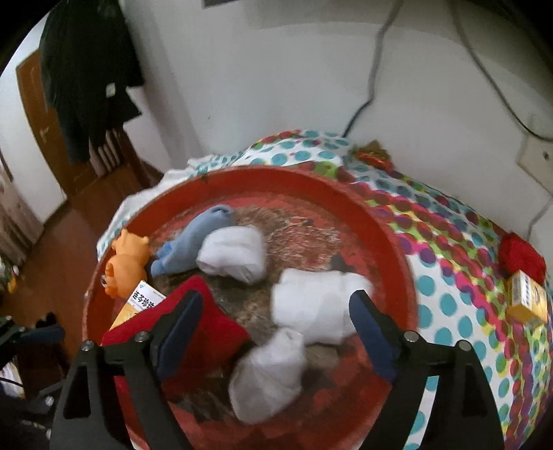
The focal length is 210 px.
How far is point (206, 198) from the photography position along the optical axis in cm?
27.6

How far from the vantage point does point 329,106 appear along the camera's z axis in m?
0.312

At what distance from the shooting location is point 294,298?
0.138 metres

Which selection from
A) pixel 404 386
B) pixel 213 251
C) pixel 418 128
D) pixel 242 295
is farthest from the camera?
pixel 418 128

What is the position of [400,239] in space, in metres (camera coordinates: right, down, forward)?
(0.143, 0.005, 0.214)

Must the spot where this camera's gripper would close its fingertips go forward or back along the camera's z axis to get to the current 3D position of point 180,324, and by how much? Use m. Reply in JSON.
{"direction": "back", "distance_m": 0.048}

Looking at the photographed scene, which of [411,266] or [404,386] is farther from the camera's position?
[411,266]

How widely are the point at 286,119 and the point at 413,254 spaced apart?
34.9 cm

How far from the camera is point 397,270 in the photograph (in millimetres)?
157

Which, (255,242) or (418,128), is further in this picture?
(418,128)

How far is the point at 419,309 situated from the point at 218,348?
17.8 cm

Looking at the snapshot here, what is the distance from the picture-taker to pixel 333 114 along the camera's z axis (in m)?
0.319

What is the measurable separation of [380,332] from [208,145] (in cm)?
74.0

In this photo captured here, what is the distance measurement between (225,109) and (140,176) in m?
0.660

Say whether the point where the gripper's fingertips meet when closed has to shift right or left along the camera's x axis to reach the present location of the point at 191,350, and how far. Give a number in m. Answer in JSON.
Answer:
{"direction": "left", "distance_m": 0.052}

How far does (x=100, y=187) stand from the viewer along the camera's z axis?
5.522 ft

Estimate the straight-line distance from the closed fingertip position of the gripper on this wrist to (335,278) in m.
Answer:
0.044

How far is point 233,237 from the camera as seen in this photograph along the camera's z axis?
17.8 cm

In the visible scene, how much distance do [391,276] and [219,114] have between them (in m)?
0.580

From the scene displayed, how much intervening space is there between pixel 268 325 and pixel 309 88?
37.0 cm

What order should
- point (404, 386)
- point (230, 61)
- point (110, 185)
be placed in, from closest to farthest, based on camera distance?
point (404, 386)
point (230, 61)
point (110, 185)

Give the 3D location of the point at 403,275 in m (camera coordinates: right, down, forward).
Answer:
(0.103, 0.033, 0.149)

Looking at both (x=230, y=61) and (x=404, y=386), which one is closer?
(x=404, y=386)

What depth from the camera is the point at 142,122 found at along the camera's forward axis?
1.003 metres

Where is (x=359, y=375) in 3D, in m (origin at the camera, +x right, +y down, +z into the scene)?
(0.066, 0.111, 0.132)

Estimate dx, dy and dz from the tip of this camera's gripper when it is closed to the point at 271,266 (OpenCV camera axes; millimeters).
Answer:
(-6, -6, 80)

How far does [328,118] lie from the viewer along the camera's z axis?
33.1 centimetres
